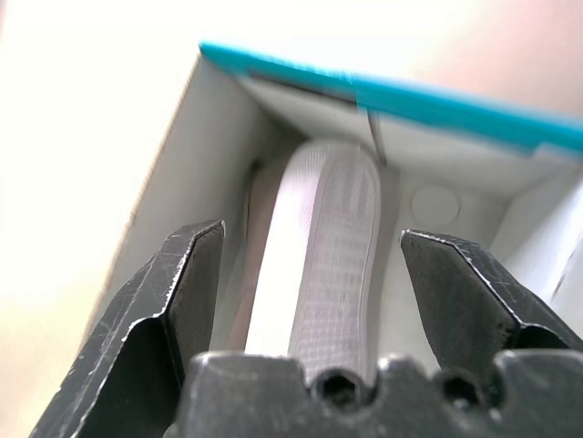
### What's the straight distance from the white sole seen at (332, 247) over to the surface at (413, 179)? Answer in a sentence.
I get 7.2 cm.

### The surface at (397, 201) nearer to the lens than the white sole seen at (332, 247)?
no

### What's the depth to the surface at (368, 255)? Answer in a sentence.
I'd say 20.0 cm.

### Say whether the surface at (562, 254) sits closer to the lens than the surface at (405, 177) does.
yes

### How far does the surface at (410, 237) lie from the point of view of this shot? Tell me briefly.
Approximately 9.7 cm.

